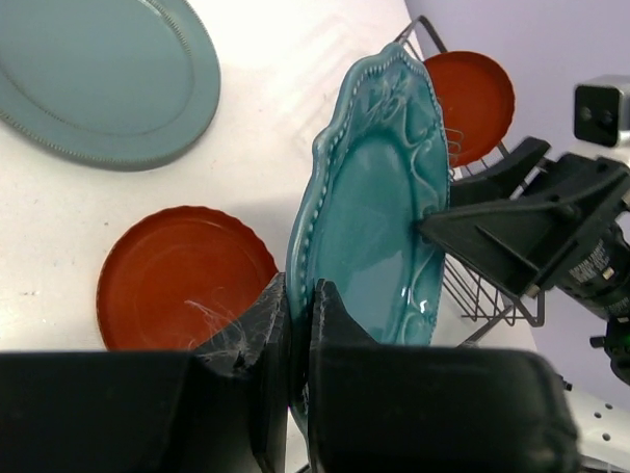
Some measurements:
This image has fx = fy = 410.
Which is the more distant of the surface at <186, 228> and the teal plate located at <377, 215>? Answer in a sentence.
Between the surface at <186, 228> and the teal plate located at <377, 215>, the one lying at greater depth is the surface at <186, 228>.
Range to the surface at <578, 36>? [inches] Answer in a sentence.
The distance from the camera to the surface at <578, 36> is 23.7 inches.
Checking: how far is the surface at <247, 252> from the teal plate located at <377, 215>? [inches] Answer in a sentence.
distance from the surface at <247, 252> to the teal plate located at <377, 215> is roughly 8.6 inches
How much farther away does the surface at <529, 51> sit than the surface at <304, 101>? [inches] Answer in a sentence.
The depth of the surface at <529, 51> exceeds that of the surface at <304, 101> by 5.2 inches.
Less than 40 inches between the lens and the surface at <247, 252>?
yes
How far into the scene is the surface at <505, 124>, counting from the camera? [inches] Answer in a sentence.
In camera coordinates, the surface at <505, 124> has a depth of 22.3 inches.
